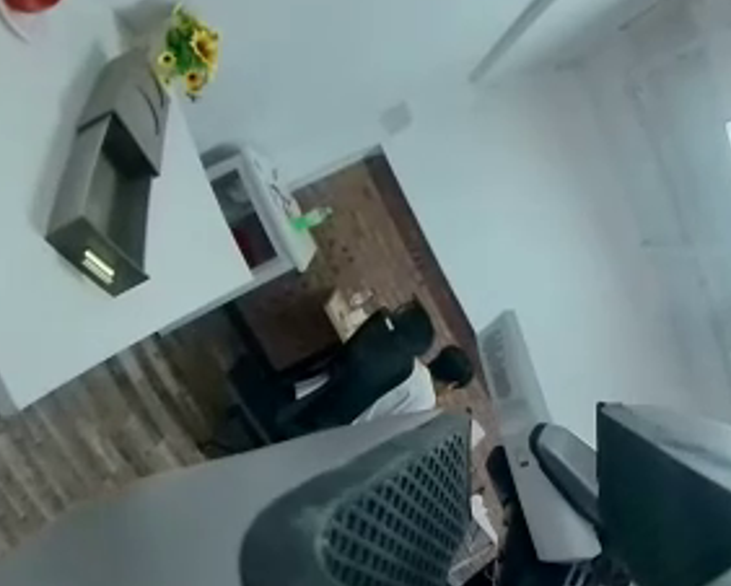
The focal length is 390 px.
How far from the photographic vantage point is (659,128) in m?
2.011

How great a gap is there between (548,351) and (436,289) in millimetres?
1010

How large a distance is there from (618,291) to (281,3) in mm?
3084

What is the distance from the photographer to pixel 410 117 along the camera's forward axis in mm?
2463

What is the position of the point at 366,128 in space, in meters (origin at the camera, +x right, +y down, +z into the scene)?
(-0.042, -1.092, 2.582)

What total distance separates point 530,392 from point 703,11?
2526mm

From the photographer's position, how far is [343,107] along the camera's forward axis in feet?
6.731

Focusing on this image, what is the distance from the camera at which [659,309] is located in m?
2.827

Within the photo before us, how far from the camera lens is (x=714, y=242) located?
200.6 centimetres

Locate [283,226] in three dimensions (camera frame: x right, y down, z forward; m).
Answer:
(-0.389, -0.300, 1.942)

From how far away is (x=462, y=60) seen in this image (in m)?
1.965

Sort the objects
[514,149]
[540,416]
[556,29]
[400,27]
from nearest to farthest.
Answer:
[540,416]
[400,27]
[556,29]
[514,149]

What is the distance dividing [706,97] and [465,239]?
194.0cm

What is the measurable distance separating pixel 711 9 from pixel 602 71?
3.592 feet

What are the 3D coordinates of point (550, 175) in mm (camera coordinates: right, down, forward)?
(1365, -892, 2647)

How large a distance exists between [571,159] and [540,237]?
699 mm

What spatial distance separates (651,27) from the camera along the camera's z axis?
1650mm

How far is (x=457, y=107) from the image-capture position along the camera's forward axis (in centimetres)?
256.4

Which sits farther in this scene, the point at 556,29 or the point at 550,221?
the point at 550,221

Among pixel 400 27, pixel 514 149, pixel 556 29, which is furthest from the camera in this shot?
pixel 514 149

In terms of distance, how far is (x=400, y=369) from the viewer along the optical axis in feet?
5.539

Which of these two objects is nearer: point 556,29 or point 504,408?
point 504,408

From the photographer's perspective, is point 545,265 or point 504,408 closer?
point 504,408
